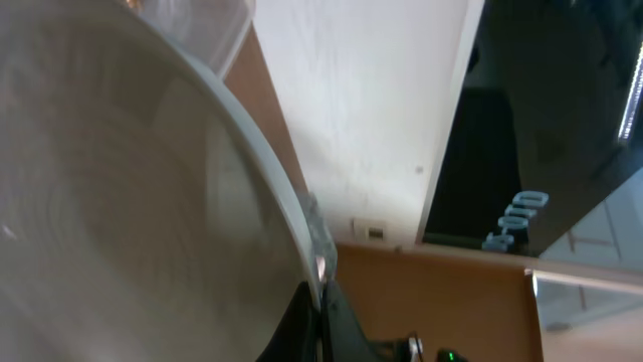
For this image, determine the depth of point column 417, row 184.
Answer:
0.913 m from the camera.
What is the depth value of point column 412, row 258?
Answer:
It's about 1.275 m away.
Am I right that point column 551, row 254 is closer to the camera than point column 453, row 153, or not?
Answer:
No
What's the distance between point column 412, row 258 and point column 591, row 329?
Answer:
I get 0.582 m.
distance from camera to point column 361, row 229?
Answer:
Somewhere near 1.238 m.
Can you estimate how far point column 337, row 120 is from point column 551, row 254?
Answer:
roughly 0.809 m
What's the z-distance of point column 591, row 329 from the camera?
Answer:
Around 1.019 m.
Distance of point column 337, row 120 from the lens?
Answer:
Maybe 0.759 m.
